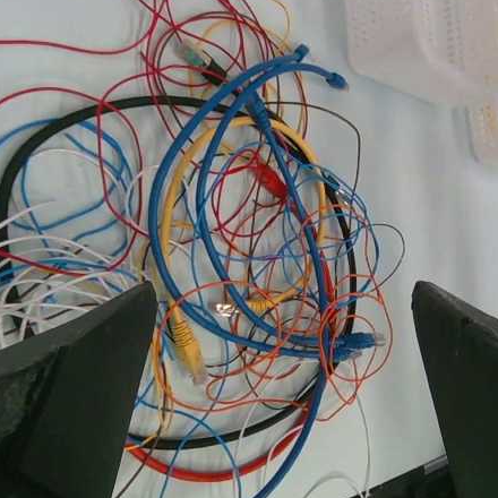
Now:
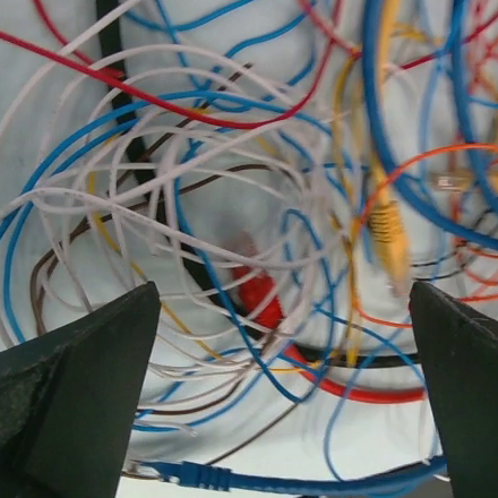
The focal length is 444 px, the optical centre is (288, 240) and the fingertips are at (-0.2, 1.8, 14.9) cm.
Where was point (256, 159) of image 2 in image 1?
[92, 297]
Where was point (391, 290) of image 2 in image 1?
[192, 381]
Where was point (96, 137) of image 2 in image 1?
out of view
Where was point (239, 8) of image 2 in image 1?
[79, 217]
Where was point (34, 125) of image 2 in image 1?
out of view
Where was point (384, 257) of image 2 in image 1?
[183, 357]
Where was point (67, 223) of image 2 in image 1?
out of view
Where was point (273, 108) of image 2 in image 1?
[102, 267]
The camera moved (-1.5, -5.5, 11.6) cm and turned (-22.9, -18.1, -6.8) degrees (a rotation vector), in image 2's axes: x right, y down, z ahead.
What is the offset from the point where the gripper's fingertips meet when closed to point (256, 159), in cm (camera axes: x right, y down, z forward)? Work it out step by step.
Match in image 1: (92, 297)
Lens distortion: small
Without the rotation = (92, 297) rotated by (22.9, 18.1, 6.8) degrees = (246, 103)
Shift in y = 103 - 159 = -56 px
Pixels from centre = 103 - 240 = -137 px
Depth = (focal length * move down - pixels from centre * move ahead) / shift = (444 * (-5.5) - (-137) * 11.6) / (-56) = (-2442 - (-1589.2)) / (-56) = -852.8 / (-56) = 15.2 cm
Right of the camera = (x - centre x) * depth / focal length = (256 - 288) * 15.2 / 444 = -1.1 cm
Down from the camera = (y - centre y) * depth / focal length = (159 - 240) * 15.2 / 444 = -2.8 cm
From the fingertips = (right, down, depth) - fingertips = (-1.1, -2.8, 15.2) - (-0.2, 1.8, 14.9) = (-0.9, -4.6, 0.3) cm
Would the fingertips close on that exact spot? no
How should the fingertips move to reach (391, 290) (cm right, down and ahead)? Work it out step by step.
Match in image 1: (192, 381)
Lens distortion: small
Without the rotation = (192, 381) rotated by (22.9, 18.1, 6.8) degrees = (332, 194)
Shift in y = 194 - 290 = -96 px
Pixels from centre = 194 - 240 = -46 px
Depth = (focal length * move down - pixels from centre * move ahead) / shift = (444 * (-5.5) - (-46) * 11.6) / (-96) = (-2442 - (-533.6)) / (-96) = -1908.4 / (-96) = 19.9 cm
Right of the camera = (x - centre x) * depth / focal length = (391 - 288) * 19.9 / 444 = 4.6 cm
Down from the camera = (y - centre y) * depth / focal length = (290 - 240) * 19.9 / 444 = 2.2 cm
From the fingertips = (right, down, depth) - fingertips = (4.6, 2.2, 19.9) - (-0.2, 1.8, 14.9) = (4.8, 0.4, 5.0) cm
Would the fingertips close on that exact spot? no
